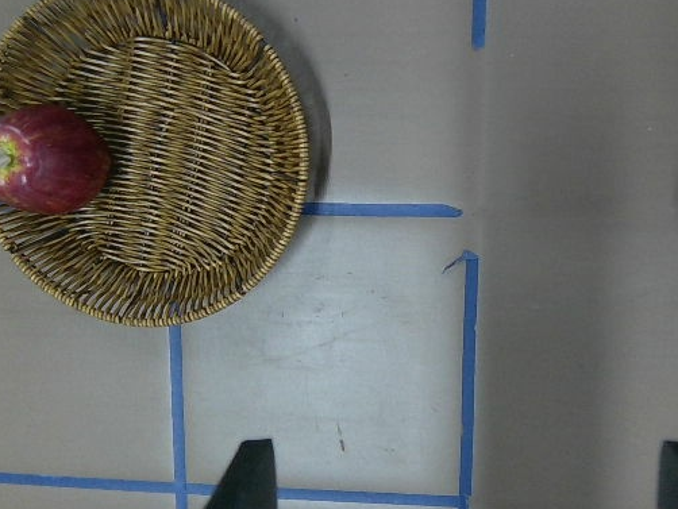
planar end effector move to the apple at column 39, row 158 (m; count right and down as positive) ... (-0.262, -0.045)
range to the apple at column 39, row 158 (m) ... 0.416
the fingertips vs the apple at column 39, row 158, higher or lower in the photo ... lower
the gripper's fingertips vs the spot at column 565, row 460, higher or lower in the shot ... higher
